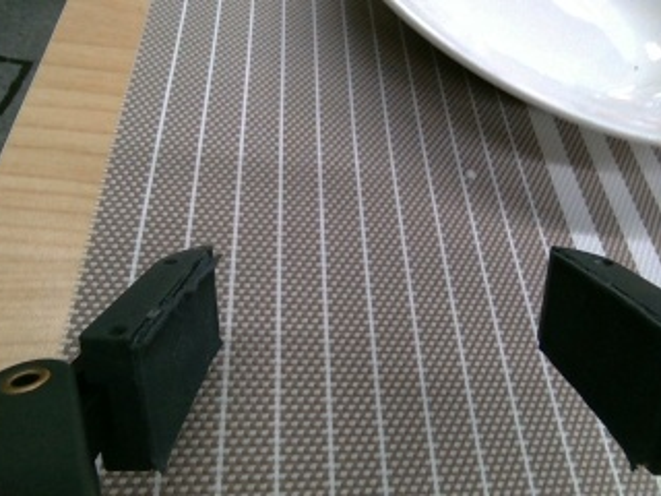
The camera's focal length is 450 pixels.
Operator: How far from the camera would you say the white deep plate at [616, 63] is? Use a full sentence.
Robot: The picture puts the white deep plate at [616, 63] at a depth of 8.5 inches.
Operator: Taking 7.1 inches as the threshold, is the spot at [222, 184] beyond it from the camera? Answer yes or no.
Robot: No
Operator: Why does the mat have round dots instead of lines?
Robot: It has straight pale stripes.
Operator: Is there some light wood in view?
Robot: Yes, light wood shows along the left side.
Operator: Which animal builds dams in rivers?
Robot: The beaver.
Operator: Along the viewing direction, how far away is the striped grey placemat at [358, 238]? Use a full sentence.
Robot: The distance from the camera to the striped grey placemat at [358, 238] is 5.5 inches.
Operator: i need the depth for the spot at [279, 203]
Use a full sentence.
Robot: The camera sees the spot at [279, 203] at a depth of 5.5 inches.
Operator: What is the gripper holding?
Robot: Nothing, its jaws are empty.
